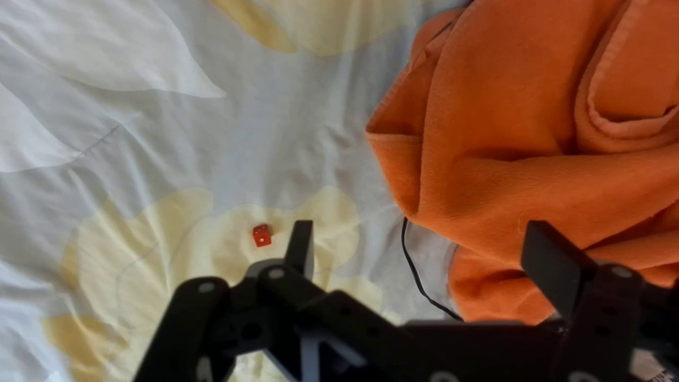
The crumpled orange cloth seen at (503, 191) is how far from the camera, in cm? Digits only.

33

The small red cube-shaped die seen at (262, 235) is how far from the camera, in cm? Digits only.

40

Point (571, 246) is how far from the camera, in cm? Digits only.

13

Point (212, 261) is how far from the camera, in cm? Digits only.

41

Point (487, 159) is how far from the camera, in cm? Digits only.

35

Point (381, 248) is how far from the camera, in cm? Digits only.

43

